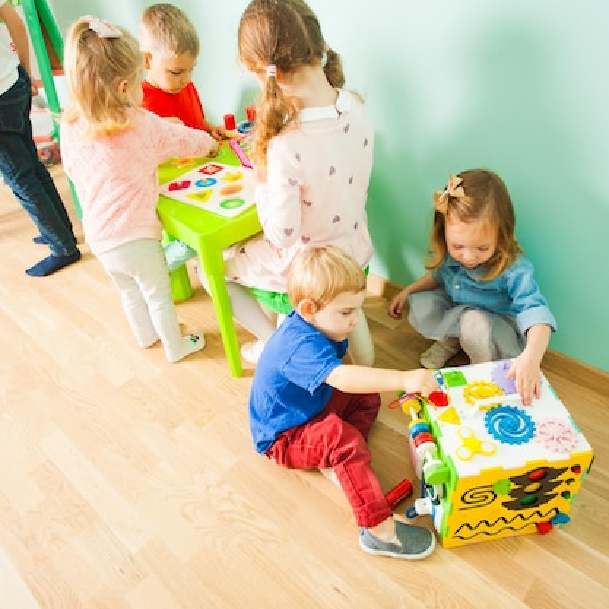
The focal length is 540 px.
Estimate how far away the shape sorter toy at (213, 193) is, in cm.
140.9
